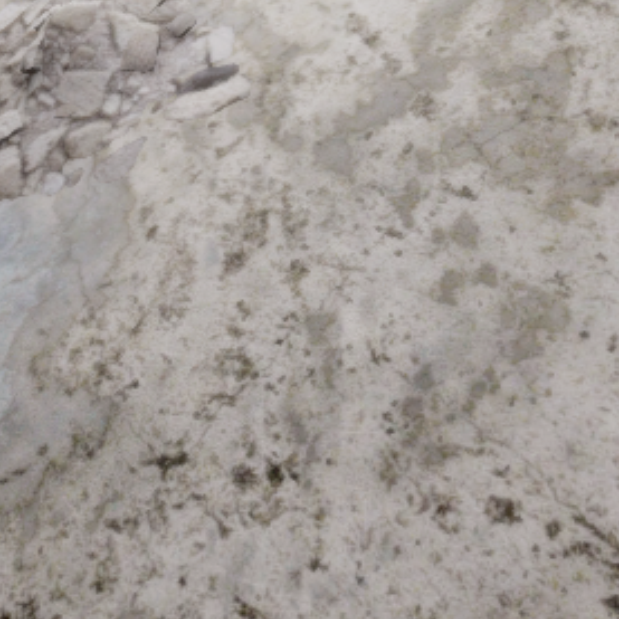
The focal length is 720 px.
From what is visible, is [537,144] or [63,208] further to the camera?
[63,208]

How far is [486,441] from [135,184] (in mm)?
1415

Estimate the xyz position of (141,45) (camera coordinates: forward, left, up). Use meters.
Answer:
(2.54, 0.59, 0.95)

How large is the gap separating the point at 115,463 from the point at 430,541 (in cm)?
83

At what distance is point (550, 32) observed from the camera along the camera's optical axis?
183cm

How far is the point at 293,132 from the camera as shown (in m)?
2.10

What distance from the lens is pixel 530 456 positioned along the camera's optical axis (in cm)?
140

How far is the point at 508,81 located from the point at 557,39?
182 mm

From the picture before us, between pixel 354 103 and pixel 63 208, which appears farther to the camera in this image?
pixel 63 208

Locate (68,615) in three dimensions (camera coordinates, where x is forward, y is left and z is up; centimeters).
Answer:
(173, 52, -66)

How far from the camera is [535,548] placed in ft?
4.38

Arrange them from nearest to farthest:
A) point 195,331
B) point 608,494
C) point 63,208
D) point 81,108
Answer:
1. point 608,494
2. point 195,331
3. point 63,208
4. point 81,108

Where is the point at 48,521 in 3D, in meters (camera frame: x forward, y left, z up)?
(1.87, 0.61, -0.50)

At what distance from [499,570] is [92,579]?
925 millimetres

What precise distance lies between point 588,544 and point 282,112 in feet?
4.81

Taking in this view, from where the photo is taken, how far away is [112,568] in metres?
1.73

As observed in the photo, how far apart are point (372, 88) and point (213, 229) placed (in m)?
0.62

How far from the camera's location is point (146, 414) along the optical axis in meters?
1.88

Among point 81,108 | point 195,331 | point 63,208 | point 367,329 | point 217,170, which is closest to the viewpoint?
point 367,329

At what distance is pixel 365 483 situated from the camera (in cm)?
154

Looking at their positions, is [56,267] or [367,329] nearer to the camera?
[367,329]

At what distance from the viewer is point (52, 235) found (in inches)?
93.5

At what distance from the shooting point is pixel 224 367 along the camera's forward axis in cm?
184
